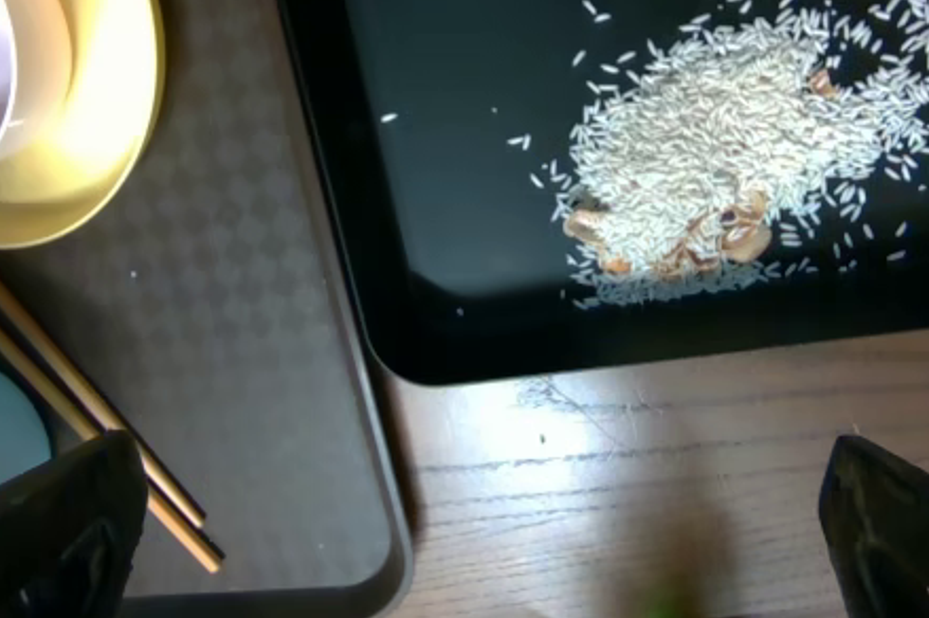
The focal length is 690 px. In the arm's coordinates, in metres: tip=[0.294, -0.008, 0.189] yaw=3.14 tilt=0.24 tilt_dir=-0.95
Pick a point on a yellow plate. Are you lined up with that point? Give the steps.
Yellow plate: pixel (30, 195)
Going straight down, the gripper lands at: (546, 218)
Error right in the image ≈ -0.240 m
Error up in the image ≈ 0.003 m
Image right, in the arm's axes = (cos(yaw), sin(yaw)) = (cos(3.14), sin(3.14)) = (-1.000, 0.002)
Image up, in the arm's axes = (-sin(yaw), cos(yaw)) = (-0.002, -1.000)
Move = error right × image right + error up × image up = -0.240 × (-1.000, 0.002) + 0.003 × (-0.002, -1.000) = (0.240, -0.003) m
Goal = tip + move = (0.294, -0.008) + (0.240, -0.003) = (0.534, -0.011) m
Distance to move = √(0.240² + (-0.003)²) = 0.240 m
Lined up (within 0.02 m)? 0.240 ≥ 0.02, so no
